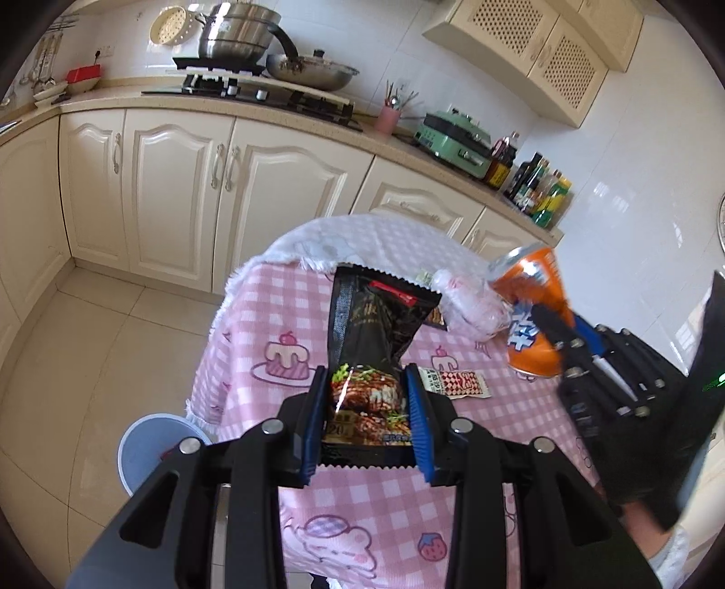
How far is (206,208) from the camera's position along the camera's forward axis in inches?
29.40

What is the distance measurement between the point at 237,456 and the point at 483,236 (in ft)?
3.31

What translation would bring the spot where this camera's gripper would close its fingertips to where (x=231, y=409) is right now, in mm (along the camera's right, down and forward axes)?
(-100, 45, 51)

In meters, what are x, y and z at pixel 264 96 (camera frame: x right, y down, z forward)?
(-0.297, -0.612, 0.619)

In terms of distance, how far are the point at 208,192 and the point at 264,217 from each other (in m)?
0.20

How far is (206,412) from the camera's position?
0.33 meters

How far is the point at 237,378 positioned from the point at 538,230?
1.10 metres

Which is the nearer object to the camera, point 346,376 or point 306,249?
point 346,376

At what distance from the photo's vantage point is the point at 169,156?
600mm

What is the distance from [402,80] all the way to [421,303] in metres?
1.30

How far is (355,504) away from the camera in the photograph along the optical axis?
0.14 m

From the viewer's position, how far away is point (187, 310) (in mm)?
957

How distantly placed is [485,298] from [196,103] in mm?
840

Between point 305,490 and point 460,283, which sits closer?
point 305,490

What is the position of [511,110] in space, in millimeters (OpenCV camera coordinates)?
(757, -996, 1038)

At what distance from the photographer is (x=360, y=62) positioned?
0.88m

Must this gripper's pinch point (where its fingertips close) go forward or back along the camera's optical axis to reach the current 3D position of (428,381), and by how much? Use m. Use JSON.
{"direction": "forward", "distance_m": 0.114}

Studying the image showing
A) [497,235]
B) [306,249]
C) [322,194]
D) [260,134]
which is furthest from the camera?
[497,235]

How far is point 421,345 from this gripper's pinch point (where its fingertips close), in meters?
0.16

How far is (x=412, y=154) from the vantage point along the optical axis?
735 mm

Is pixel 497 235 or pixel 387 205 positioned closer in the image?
pixel 387 205

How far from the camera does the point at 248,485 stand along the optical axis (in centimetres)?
5.1

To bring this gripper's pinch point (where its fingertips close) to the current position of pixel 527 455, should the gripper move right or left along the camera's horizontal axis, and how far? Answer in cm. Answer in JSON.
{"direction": "right", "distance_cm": 4.7}

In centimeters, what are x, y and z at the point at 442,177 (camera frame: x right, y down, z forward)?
(23.3, -37.8, 75.7)

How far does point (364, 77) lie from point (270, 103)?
55.6 cm

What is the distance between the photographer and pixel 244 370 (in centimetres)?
18.7

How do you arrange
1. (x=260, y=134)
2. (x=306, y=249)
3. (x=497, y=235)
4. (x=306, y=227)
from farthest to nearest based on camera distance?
(x=497, y=235) > (x=260, y=134) > (x=306, y=227) > (x=306, y=249)
